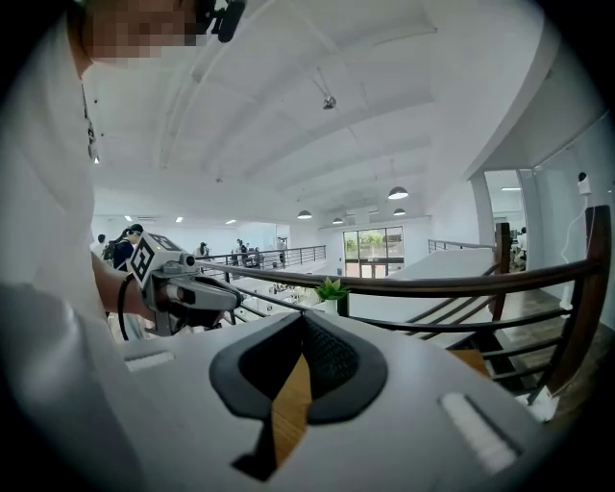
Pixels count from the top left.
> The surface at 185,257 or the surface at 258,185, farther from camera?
the surface at 258,185
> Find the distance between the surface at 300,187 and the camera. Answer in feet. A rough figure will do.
approx. 18 feet
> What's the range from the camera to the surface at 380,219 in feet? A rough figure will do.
approx. 20 feet
